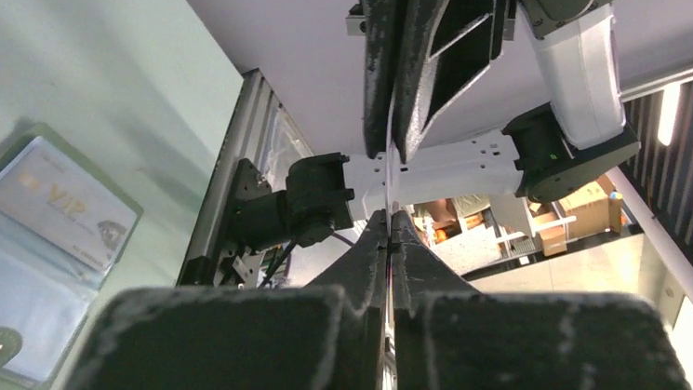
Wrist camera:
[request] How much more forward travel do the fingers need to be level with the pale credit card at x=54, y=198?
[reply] 8.4 cm.
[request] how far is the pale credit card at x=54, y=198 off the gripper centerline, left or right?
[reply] Left 24.2 cm.
